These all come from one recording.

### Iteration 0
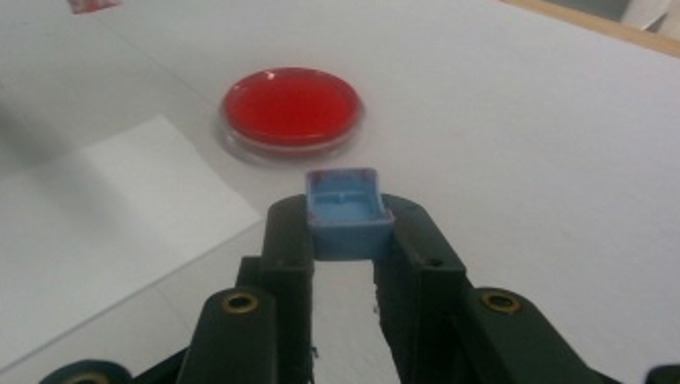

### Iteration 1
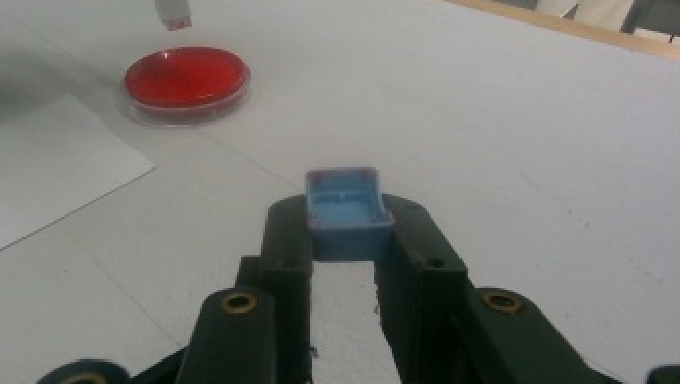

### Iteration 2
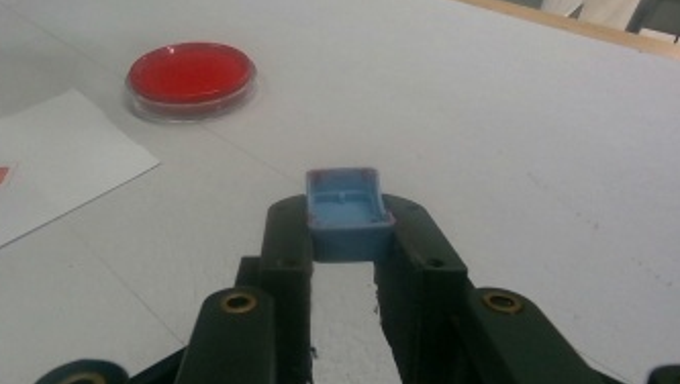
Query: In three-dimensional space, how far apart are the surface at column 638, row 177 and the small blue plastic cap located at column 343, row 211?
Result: 8.3 inches.
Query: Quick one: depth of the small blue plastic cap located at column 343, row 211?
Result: 3.8 inches.
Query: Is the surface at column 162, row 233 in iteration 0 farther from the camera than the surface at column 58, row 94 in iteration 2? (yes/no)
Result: No.
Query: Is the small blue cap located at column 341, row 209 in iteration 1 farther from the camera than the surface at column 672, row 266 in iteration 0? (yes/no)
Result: No.
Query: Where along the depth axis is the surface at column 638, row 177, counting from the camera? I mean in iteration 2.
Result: 9.6 inches.
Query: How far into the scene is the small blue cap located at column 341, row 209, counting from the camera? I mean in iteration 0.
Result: 3.7 inches.
